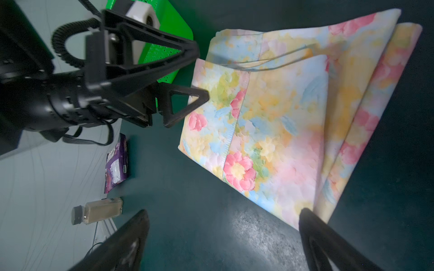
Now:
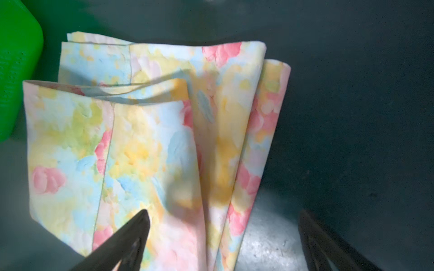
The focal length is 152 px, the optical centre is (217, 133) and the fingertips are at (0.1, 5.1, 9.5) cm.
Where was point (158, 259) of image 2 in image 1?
[277, 175]
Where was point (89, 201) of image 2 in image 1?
[223, 136]
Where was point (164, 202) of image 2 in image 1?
[293, 130]
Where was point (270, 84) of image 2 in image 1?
[400, 42]
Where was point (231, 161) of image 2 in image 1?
[353, 103]
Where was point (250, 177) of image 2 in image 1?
[370, 117]
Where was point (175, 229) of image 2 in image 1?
[300, 150]
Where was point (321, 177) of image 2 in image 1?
out of view
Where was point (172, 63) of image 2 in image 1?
[298, 42]
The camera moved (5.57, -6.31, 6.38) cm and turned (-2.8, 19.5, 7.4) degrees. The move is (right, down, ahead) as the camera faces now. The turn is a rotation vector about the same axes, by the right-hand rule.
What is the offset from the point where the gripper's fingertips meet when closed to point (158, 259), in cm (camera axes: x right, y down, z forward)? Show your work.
Match in image 1: (277, 175)
Lens distortion: small
Without the rotation = (277, 175) rotated by (2.8, -19.5, -7.4) degrees = (226, 160)
Shift in y = 160 - 259 = -99 px
Pixels from centre = 160 - 133 = 27 px
Depth = (focal length * move down - pixels from centre * move ahead) / shift = (152 * (-6.31) - 27 * 6.38) / (-99) = (-959.12 - 172.26) / (-99) = -1131.38 / (-99) = 11.4 cm
Right of the camera: about -4.5 cm
Down from the camera: about 8.8 cm
Offset = (right, down, depth) - fingertips = (-4.5, 8.8, 11.4) - (0.1, 5.1, 9.5) = (-4.6, 3.7, 1.9) cm
Between the fingers? no
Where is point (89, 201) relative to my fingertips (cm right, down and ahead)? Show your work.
Match in image 1: (223, 136)
Lens distortion: small
Without the rotation = (223, 136) rotated by (2.8, -19.5, -7.4) degrees = (170, 131)
Shift in x = 170 - 89 = 81 px
Pixels from centre = 170 - 217 = -47 px
Depth = (focal length * move right - pixels from centre * move ahead) / shift = (152 * 5.57 - (-47) * 6.38) / 81 = (846.64 - (-299.86)) / 81 = 1146.5 / 81 = 14.2 cm
Right of the camera: about -12.1 cm
Down from the camera: about 5.9 cm
Offset = (right, down, depth) - fingertips = (-12.1, 5.9, 14.2) - (0.1, 5.1, 9.5) = (-12.2, 0.8, 4.7) cm
Between the fingers? no
